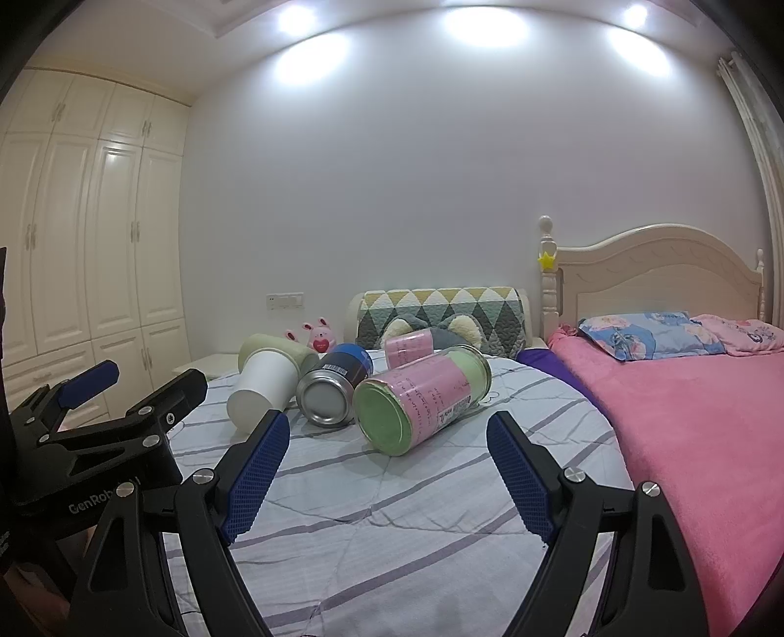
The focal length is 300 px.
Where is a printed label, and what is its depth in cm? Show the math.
Pixel: (431, 388)
Edges: (412, 363), (446, 425)
Size in the image = √((446 - 412)² + (425 - 363)²) = 71 px
Real size ≈ 6.0 cm
Depth = focal length · real size / size in the image = 300 · 6.0 / 71 = 25.4 cm
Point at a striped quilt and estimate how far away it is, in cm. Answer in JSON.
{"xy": [363, 543], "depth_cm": 13.8}
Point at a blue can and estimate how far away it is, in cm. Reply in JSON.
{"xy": [325, 390], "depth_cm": 28.4}
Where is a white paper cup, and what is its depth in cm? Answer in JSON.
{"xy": [265, 385], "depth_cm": 27.4}
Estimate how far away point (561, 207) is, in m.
1.079
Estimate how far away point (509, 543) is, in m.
0.123
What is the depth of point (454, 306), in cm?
115.2
